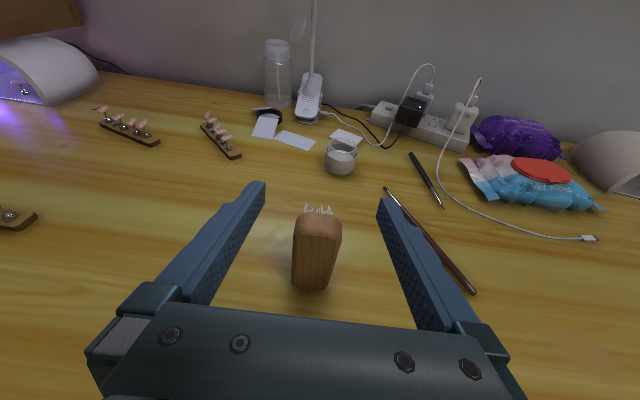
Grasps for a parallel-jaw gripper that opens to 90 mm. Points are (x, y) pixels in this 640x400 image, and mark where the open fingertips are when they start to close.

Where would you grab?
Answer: [[316, 161], [356, 178]]

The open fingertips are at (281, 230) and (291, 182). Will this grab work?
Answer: No

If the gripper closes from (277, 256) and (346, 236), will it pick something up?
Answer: Yes

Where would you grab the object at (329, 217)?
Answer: [[283, 224], [354, 272]]

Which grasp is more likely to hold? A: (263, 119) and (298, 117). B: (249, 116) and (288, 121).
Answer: B

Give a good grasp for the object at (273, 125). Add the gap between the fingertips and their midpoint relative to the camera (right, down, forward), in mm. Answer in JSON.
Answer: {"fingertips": [[248, 118], [285, 125]], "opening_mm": 71, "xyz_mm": [-99, -147, 440]}

